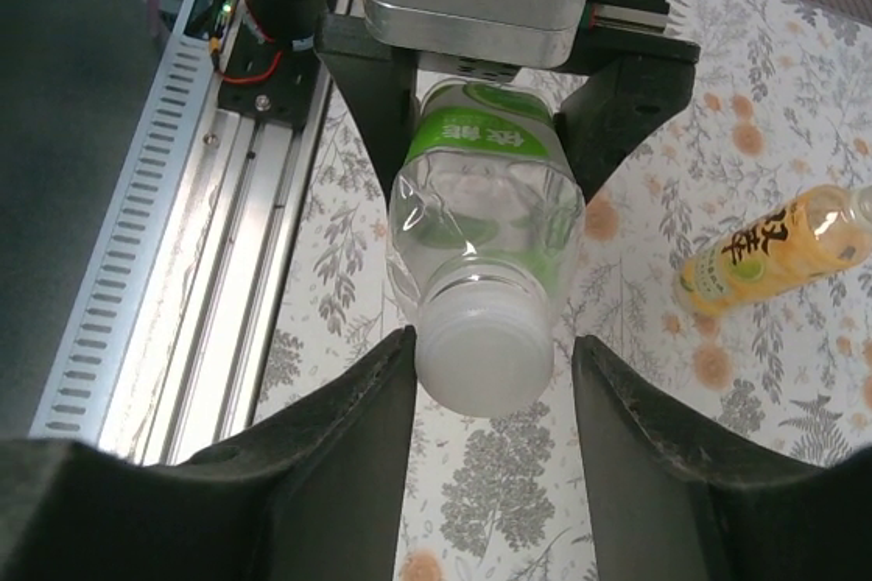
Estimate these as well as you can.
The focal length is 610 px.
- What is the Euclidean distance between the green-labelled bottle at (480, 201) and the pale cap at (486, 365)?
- around 5.0 cm
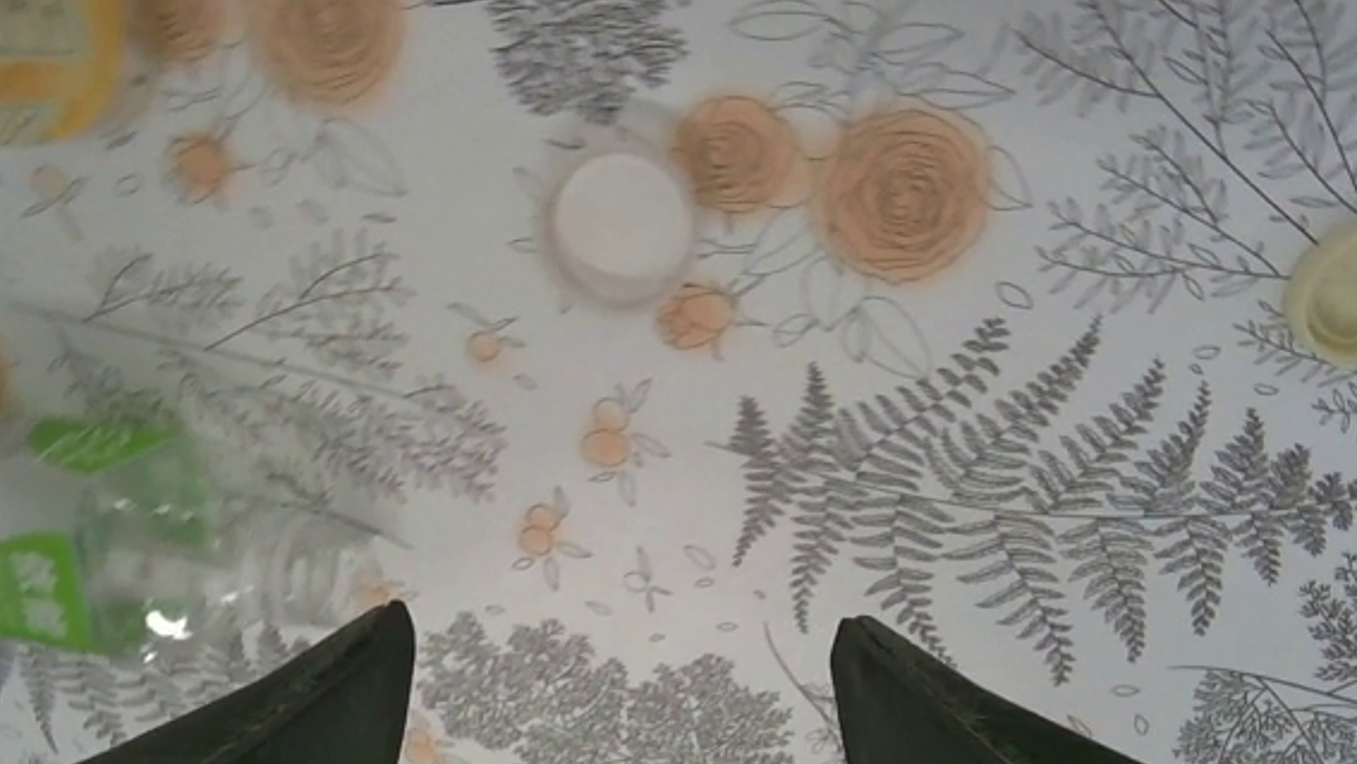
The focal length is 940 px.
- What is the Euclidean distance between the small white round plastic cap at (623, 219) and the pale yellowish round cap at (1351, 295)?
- around 16.8 cm
